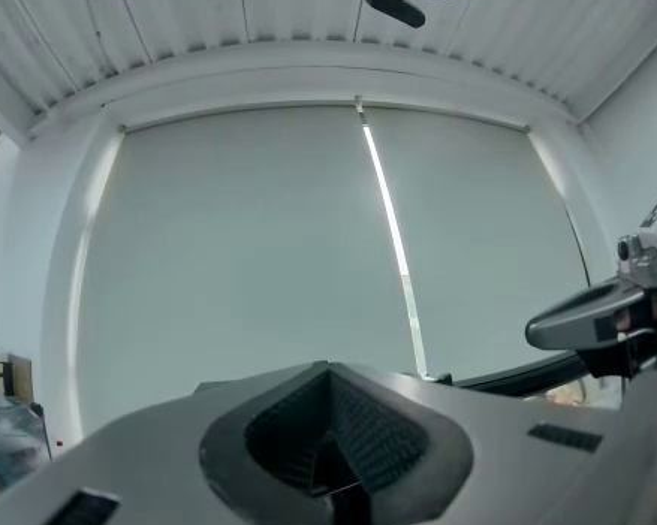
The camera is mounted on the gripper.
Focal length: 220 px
Input: does the surface at 267,310 exceed 2000 mm in distance from the camera
Output: no
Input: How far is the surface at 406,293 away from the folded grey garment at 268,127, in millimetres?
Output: no folded grey garment visible
Input: At which pixel can you see a pale blind, and how far away, in millimetres?
Output: 295,238, 1080 mm
